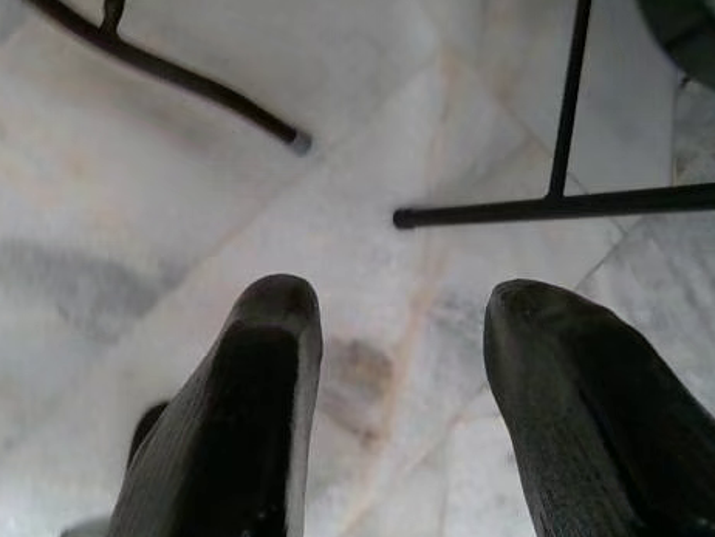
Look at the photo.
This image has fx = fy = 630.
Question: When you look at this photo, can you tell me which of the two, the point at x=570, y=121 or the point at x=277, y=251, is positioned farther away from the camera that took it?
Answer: the point at x=277, y=251

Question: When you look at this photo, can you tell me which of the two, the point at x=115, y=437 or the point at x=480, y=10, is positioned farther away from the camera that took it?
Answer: the point at x=480, y=10

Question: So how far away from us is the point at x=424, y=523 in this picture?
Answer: 69.6 centimetres

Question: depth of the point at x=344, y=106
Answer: 72.4 centimetres

